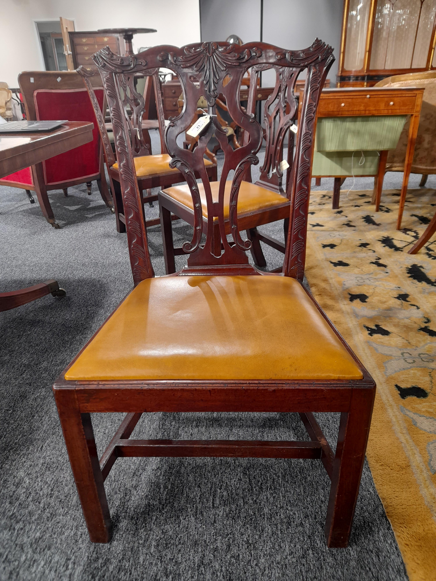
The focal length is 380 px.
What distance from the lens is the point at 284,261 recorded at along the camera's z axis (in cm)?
102

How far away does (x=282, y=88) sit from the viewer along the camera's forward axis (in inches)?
45.8

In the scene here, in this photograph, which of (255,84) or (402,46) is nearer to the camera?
(255,84)

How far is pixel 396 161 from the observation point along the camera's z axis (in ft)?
9.50

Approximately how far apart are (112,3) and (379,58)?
646 cm

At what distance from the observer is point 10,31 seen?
30.1 feet

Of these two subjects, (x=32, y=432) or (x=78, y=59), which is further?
(x=78, y=59)

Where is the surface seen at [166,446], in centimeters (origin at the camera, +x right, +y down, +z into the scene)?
(-11, 34, 82)

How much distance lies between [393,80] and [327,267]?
1.79 m

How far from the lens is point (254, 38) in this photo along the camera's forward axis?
6520mm

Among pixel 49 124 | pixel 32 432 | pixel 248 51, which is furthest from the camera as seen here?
pixel 49 124

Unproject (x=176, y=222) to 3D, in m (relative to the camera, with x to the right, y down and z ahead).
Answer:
(-0.31, -0.51, 2.83)

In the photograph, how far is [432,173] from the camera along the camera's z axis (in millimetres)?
2781

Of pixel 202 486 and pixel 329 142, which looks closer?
pixel 202 486

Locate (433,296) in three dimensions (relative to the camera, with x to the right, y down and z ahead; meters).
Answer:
(1.03, 0.03, 1.79)

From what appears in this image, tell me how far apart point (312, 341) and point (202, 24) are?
7.70m

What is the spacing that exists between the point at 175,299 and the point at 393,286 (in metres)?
1.41

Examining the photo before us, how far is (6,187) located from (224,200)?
3584 millimetres

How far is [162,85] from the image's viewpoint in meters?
4.54

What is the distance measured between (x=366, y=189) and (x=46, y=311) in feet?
9.73

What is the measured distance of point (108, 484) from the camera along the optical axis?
969 mm

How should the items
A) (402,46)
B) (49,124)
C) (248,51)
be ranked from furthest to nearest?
(402,46) → (49,124) → (248,51)

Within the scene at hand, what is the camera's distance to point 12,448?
107cm
